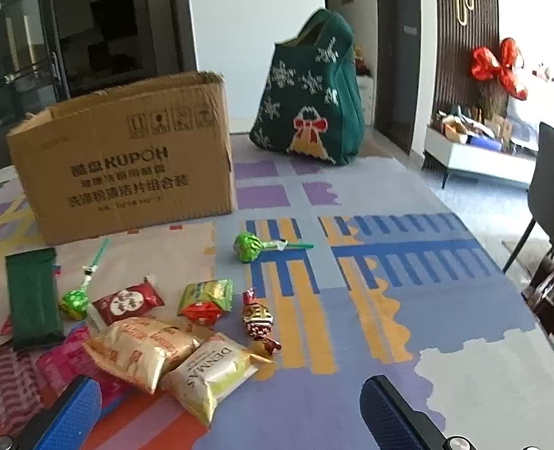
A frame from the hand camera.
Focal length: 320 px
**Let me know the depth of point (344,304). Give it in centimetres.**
Maybe 24.3 cm.

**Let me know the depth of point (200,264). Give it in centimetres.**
Maybe 28.1 cm.

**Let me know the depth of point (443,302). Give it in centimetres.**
Maybe 24.5 cm.

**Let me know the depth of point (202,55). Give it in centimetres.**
Maybe 127.0 cm.

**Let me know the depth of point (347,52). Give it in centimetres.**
Maybe 42.2 cm.

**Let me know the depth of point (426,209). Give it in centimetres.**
Maybe 37.7 cm.

